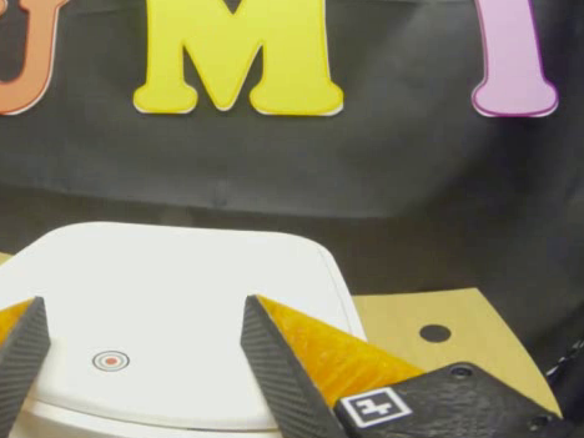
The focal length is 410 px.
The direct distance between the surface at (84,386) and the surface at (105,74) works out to 0.64 m.
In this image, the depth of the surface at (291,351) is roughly 0.13 m.
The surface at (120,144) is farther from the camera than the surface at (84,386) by 0.51 m.
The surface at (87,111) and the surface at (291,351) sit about 0.66 m from each other.
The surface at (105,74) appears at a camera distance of 0.59 m.
